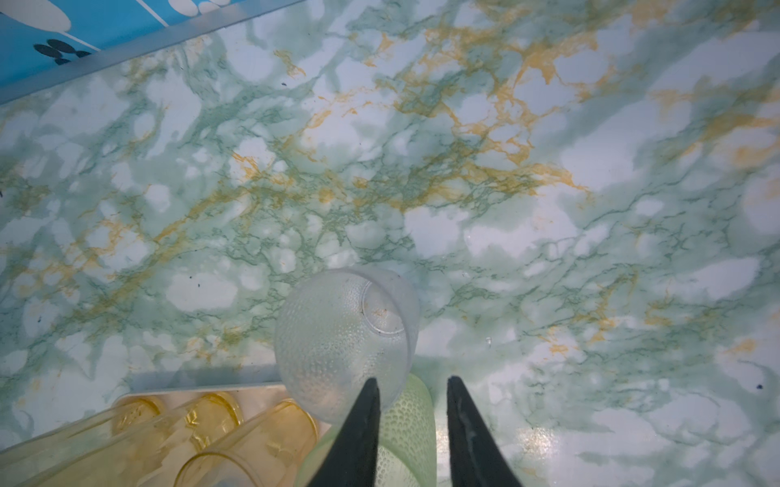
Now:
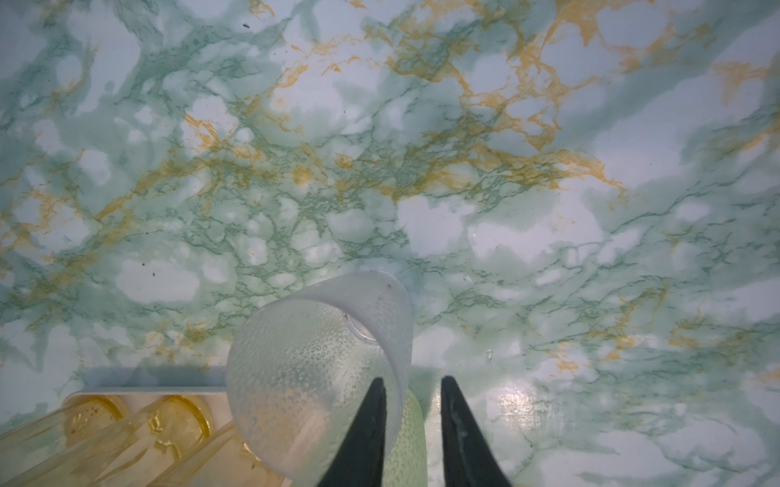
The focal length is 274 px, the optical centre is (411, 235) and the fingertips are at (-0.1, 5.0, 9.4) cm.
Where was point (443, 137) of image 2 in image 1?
[439, 159]
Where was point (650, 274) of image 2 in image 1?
[620, 262]
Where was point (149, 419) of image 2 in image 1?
[187, 413]
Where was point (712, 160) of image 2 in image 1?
[659, 165]
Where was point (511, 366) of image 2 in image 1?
[509, 352]
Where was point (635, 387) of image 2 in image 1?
[621, 366]
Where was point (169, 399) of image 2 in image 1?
[206, 396]
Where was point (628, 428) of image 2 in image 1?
[619, 405]
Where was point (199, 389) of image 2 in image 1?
[233, 386]
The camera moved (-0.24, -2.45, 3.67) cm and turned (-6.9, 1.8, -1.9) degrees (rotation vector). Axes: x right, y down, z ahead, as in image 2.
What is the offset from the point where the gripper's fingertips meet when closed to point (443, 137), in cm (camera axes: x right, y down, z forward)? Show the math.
Same point in image 1: (439, 159)
Lens distortion: small
Corrected for the turn = (439, 159) rotated by (6.9, -1.8, 1.9) degrees = (434, 123)
Parallax in y = 123 - 137 = -14 px
Pixels from centre = 123 - 235 = -112 px
Depth = (focal length * move down - pixels from centre * move ahead) / parallax = (274 * (-2.45) - (-112) * 3.67) / (-14) = (-671.3 - (-411.04)) / (-14) = -260.26 / (-14) = 18.6 cm
Right of the camera ~ 2.1 cm
Down from the camera ~ -6.3 cm
Offset = (right, down, depth) - fingertips = (2.1, -6.3, 18.6) - (-0.1, 5.0, 9.4) = (2.2, -11.3, 9.2) cm
Between the fingers? no
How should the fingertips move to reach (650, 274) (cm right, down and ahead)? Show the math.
Same point in image 1: (620, 262)
Lens distortion: small
Corrected for the turn = (620, 262) rotated by (6.9, -1.8, 1.9) degrees = (605, 235)
Parallax in x = 605 - 650 = -45 px
Pixels from centre = 605 - 411 = 194 px
Depth = (focal length * move right - pixels from centre * move ahead) / parallax = (274 * (-0.24) - 194 * 3.67) / (-45) = (-65.76 - 711.98) / (-45) = -777.74 / (-45) = 17.3 cm
Right of the camera ~ 15.0 cm
Down from the camera ~ 2.3 cm
Offset = (right, down, depth) - fingertips = (15.0, 2.3, 17.3) - (-0.1, 5.0, 9.4) = (15.1, -2.7, 7.9) cm
Between the fingers? no
